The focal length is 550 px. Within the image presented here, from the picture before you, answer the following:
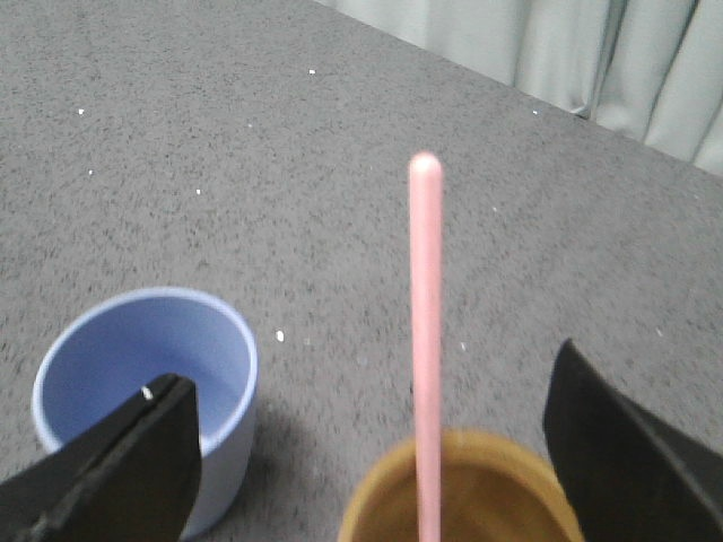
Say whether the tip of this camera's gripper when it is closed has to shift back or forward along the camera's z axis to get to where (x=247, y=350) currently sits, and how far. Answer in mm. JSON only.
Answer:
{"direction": "forward", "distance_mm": 105}

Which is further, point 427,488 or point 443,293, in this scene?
point 443,293

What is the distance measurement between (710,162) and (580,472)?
0.542m

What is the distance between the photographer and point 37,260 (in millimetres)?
375

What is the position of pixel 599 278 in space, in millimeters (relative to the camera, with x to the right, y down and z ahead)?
(182, 15, 423)

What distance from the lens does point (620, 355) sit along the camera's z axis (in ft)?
1.229

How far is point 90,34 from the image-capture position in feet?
1.931

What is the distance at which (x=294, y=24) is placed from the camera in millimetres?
660

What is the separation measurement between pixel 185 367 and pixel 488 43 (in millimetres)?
498

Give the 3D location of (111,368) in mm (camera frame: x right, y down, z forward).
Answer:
(-105, 47, 239)

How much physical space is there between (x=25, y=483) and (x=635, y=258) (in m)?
0.455

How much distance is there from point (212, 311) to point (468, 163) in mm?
336

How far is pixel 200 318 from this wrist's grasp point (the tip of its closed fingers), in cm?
14.1

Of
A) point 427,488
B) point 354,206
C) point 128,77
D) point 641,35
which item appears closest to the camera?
point 427,488

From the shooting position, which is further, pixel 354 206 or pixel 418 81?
pixel 418 81

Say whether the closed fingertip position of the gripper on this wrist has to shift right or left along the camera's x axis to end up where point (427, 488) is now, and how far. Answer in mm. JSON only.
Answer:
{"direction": "right", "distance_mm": 19}

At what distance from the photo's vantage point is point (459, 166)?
50.2 centimetres

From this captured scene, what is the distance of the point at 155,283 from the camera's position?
1.220 feet

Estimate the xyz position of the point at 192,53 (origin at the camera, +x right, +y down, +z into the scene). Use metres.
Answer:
(-0.173, -0.214, 0.586)

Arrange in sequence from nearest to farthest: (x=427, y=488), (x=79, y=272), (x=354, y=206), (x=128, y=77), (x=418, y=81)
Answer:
(x=427, y=488)
(x=79, y=272)
(x=354, y=206)
(x=128, y=77)
(x=418, y=81)

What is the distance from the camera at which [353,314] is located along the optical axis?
14.66 inches

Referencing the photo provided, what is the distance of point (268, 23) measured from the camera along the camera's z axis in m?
0.653

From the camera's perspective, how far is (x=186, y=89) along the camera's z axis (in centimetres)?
53.7

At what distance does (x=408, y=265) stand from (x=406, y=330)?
59 millimetres

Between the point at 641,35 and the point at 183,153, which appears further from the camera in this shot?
the point at 641,35

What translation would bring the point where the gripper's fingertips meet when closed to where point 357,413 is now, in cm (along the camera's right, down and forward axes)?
(-0.3, 5.8, 20.5)

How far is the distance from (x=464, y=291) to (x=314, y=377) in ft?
0.423
